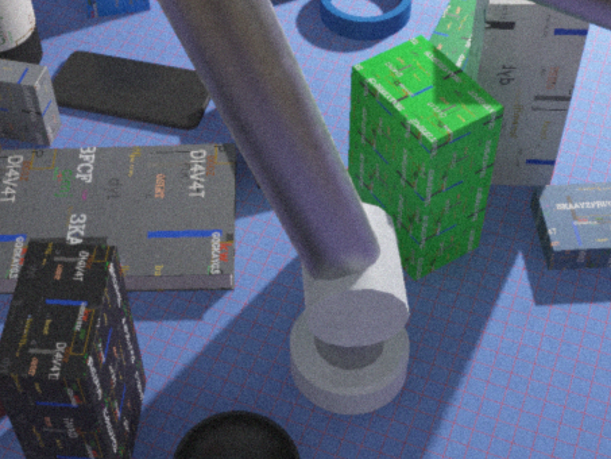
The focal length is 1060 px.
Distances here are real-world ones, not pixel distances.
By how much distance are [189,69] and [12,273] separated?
282 millimetres

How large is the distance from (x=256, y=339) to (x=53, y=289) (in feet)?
0.707

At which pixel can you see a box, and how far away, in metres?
(422, 150), 0.748 metres

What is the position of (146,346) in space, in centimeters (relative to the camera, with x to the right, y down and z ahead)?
(-12.3, 9.1, 81.8)

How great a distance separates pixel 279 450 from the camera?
75.1 centimetres

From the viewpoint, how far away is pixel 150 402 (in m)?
0.787

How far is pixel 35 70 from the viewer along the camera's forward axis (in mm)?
908

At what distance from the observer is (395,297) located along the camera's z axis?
68.1cm

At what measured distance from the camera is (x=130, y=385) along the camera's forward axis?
0.737 metres

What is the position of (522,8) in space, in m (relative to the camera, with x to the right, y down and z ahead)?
(0.156, -0.159, 0.773)

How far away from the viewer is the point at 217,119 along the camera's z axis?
974mm

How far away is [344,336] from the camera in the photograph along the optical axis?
0.712 metres

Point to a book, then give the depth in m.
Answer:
[119, 205], 0.880 m

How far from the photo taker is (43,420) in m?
0.650

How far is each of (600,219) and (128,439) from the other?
16.07 inches
